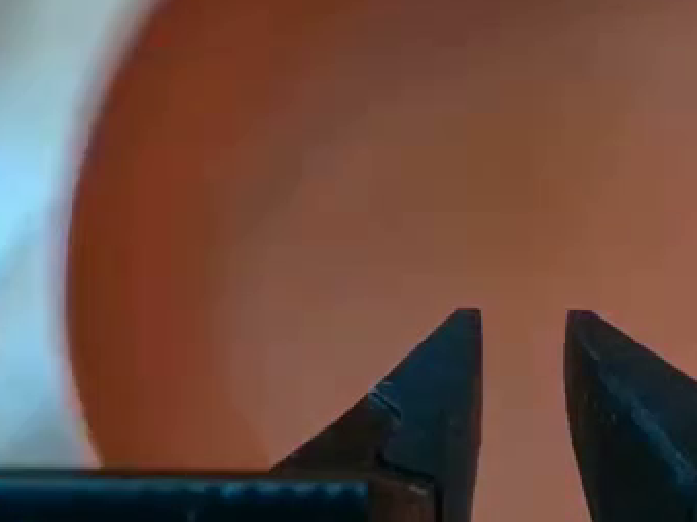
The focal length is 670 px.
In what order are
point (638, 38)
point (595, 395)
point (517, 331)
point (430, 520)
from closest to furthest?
point (430, 520) → point (595, 395) → point (638, 38) → point (517, 331)

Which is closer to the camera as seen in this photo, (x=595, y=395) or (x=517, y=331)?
(x=595, y=395)

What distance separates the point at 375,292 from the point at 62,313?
7.4 cm

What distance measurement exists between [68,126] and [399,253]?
8.4 cm

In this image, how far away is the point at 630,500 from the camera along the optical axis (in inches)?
2.83

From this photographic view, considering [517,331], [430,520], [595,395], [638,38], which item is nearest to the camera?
[430,520]

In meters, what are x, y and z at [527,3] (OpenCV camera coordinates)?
(0.039, -0.057, 0.140)

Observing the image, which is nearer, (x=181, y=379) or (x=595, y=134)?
(x=595, y=134)

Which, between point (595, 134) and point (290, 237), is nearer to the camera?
point (595, 134)

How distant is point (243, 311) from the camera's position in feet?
0.557

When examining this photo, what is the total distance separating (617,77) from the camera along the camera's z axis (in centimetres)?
13.9

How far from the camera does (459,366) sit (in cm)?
8.2

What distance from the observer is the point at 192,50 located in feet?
0.513

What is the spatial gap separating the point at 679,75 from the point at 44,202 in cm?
15.3

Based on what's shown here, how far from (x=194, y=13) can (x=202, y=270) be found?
5.9 centimetres

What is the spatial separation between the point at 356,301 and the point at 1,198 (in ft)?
0.294

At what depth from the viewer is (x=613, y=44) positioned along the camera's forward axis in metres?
0.138

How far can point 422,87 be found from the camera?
0.149 meters

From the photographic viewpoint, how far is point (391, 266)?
0.160 metres

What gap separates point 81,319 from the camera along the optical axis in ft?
0.571

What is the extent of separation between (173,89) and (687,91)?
0.383 feet

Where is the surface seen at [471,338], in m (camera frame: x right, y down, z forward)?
(0.017, 0.011, 0.093)

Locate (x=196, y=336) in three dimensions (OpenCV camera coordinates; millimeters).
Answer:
(-36, 18, 173)
